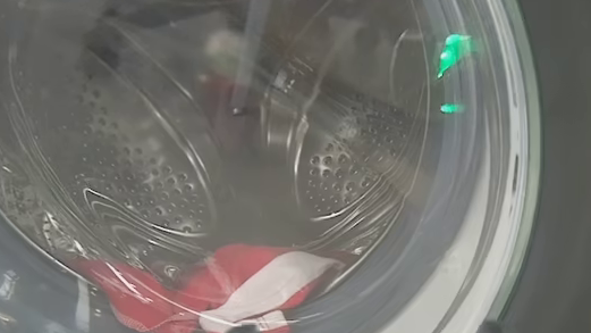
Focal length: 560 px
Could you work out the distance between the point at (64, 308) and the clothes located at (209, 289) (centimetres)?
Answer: 9.1 cm
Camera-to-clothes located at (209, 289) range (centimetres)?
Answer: 38.7 cm
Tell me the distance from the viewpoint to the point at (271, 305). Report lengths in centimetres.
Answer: 37.5 cm
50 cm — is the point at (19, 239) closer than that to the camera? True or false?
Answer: true
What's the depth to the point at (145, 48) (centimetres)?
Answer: 34.8 cm
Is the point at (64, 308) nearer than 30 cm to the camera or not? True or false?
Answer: false
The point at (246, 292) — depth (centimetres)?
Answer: 38.3 cm
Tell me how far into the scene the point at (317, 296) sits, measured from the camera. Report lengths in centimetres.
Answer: 36.8 cm
